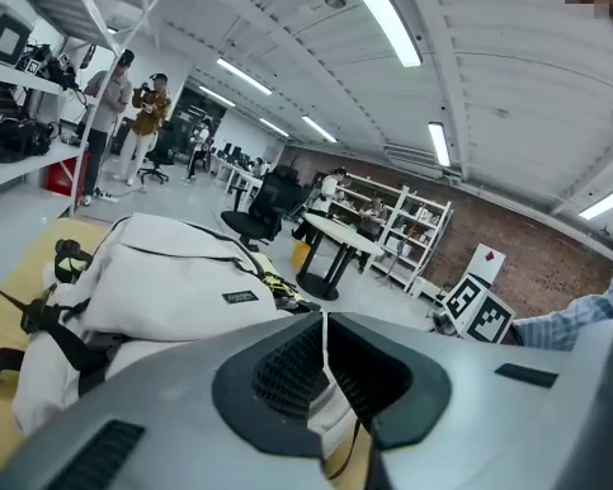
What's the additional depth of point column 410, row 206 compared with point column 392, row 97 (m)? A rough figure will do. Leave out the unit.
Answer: 1.5
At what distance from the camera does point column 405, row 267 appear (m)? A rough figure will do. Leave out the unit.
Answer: 3.7
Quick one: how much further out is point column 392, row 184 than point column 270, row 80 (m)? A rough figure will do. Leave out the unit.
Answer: 0.9
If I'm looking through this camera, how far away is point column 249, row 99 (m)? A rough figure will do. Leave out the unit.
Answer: 4.4
